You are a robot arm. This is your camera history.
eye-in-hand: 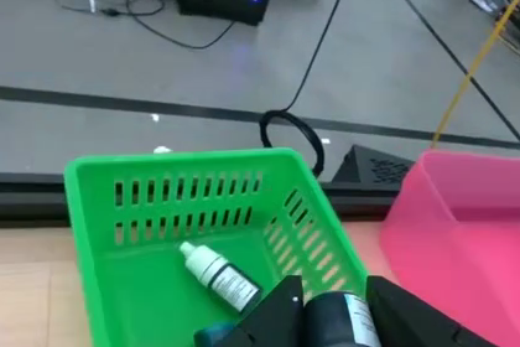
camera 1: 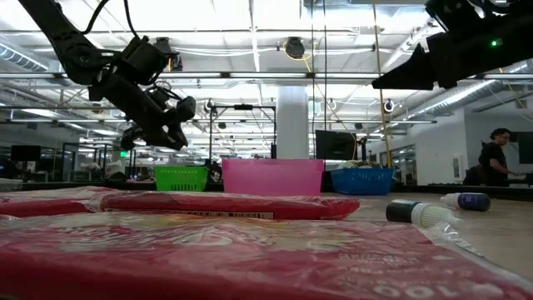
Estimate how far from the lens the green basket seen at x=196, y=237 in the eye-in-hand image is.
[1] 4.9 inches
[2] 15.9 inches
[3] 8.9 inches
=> [3] 8.9 inches
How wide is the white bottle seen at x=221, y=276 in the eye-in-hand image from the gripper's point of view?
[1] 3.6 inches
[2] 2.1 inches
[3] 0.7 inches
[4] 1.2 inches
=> [3] 0.7 inches
